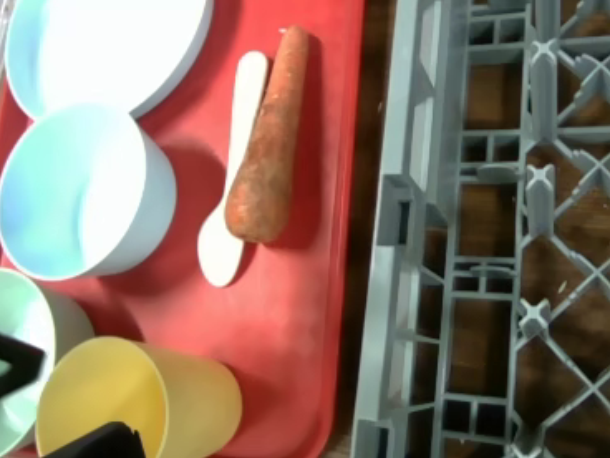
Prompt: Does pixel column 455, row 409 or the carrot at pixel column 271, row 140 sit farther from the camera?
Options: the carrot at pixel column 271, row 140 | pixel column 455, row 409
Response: the carrot at pixel column 271, row 140

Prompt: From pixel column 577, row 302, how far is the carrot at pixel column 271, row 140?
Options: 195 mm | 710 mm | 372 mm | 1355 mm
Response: 195 mm

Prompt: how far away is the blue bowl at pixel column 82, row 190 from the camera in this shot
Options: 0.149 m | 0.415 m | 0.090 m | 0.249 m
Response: 0.415 m

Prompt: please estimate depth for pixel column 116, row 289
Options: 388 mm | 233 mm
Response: 388 mm

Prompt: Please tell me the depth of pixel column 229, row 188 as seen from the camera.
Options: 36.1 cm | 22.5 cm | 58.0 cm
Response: 36.1 cm

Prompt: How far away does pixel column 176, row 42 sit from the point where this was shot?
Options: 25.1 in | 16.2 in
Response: 16.2 in

